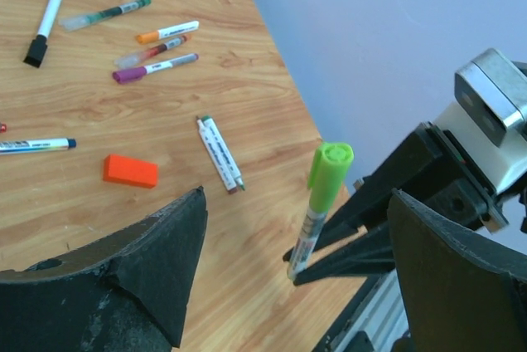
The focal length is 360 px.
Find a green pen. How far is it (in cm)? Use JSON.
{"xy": [332, 160], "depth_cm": 13.7}
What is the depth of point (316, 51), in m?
0.73
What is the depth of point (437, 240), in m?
0.09
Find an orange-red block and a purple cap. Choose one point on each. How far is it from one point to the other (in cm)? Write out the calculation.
Orange-red block: pixel (130, 171), depth ~ 36.1 cm
Purple cap: pixel (132, 74), depth ~ 41.4 cm
Difference in the image plane ~ 11.3 cm
Depth difference = 41.4 - 36.1 = 5.3 cm
Distance = sqrt(difference in the image plane**2 + depth difference**2) = sqrt(11.3**2 + 5.3**2) = 12.5 cm
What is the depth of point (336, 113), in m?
0.73
